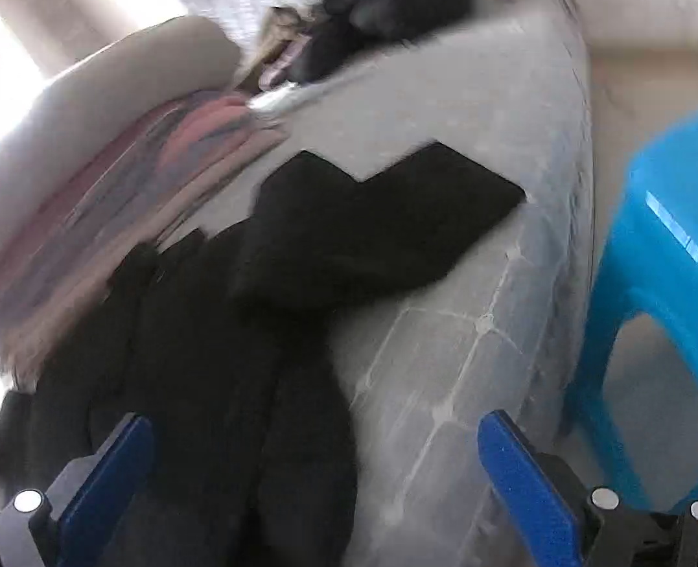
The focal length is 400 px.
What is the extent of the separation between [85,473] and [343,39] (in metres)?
1.210

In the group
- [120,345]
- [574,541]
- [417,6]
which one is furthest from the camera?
[417,6]

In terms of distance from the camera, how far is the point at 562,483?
0.074m

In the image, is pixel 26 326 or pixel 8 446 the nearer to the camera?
pixel 8 446

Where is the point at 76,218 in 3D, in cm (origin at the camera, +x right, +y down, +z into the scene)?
(-60.1, -15.6, 73.4)

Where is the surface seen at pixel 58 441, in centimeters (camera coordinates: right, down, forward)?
(-39.2, 21.2, 40.6)

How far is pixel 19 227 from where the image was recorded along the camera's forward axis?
67.2cm

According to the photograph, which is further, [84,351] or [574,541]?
[84,351]

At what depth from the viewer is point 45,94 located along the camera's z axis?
1.944 feet

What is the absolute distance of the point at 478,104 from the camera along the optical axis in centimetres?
49.8

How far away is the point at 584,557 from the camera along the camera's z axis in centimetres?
5.4

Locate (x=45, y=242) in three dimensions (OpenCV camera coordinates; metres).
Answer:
(-0.683, -0.104, 0.711)

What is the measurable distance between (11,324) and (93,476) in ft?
3.251

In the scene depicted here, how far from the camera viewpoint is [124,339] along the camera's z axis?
475 millimetres

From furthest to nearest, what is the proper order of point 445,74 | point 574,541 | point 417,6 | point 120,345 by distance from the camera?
point 417,6, point 445,74, point 120,345, point 574,541

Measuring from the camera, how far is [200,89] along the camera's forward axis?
781mm

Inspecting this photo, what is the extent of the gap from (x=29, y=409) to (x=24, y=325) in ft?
0.953

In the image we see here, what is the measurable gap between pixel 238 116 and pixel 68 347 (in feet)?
1.931

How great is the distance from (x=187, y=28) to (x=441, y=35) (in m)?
0.590

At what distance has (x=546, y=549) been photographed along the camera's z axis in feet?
0.220

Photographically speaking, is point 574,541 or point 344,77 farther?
point 344,77

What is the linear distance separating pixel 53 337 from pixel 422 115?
2.927 feet

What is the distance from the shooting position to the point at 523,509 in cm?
8.3
